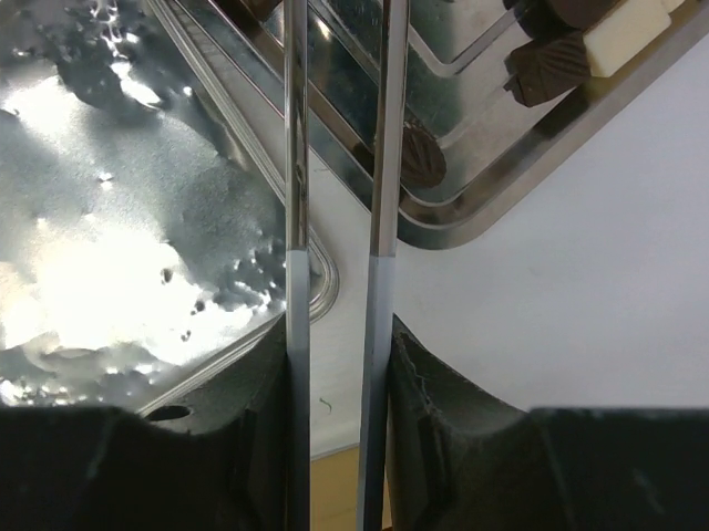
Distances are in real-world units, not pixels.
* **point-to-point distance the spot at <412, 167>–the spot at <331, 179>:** 3.8 cm
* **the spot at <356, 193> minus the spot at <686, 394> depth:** -7.6 cm
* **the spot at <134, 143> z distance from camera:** 20.0 cm
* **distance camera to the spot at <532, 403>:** 27.5 cm
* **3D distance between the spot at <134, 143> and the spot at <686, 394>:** 33.3 cm
